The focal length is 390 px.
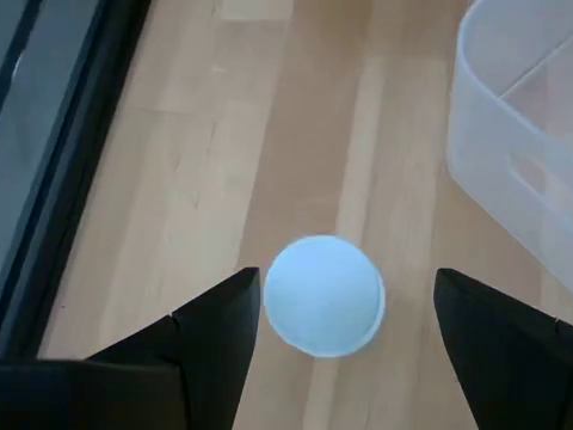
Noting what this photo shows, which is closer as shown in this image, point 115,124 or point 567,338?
point 567,338

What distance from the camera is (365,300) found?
110 mm

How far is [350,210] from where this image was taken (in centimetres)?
18.9

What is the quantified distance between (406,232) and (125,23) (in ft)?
0.683

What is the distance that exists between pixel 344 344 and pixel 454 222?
98mm

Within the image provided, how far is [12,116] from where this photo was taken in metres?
1.332

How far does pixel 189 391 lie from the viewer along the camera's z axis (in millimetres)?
62

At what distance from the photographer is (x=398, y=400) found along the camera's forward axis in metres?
0.161

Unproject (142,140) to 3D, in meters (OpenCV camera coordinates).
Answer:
(-0.083, -0.043, 0.225)

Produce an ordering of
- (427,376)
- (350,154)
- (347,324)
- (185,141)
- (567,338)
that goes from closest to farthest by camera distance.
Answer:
(567,338), (347,324), (427,376), (350,154), (185,141)

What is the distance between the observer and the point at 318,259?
4.53 inches

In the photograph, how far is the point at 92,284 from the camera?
0.674 feet

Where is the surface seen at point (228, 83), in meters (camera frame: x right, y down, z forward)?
(-0.033, -0.076, 0.225)

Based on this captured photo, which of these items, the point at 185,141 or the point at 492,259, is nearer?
the point at 492,259

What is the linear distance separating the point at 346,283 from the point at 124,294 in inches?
5.33

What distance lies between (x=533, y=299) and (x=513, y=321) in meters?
0.113

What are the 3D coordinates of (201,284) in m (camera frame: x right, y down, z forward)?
(-0.042, 0.035, 0.194)

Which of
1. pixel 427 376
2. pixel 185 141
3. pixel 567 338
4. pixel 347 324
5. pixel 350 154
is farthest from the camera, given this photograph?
pixel 185 141

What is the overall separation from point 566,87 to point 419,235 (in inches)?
4.12

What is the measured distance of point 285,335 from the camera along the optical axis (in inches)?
4.45

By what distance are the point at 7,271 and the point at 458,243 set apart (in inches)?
8.70

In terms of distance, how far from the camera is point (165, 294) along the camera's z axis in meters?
0.196

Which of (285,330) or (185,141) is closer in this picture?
(285,330)
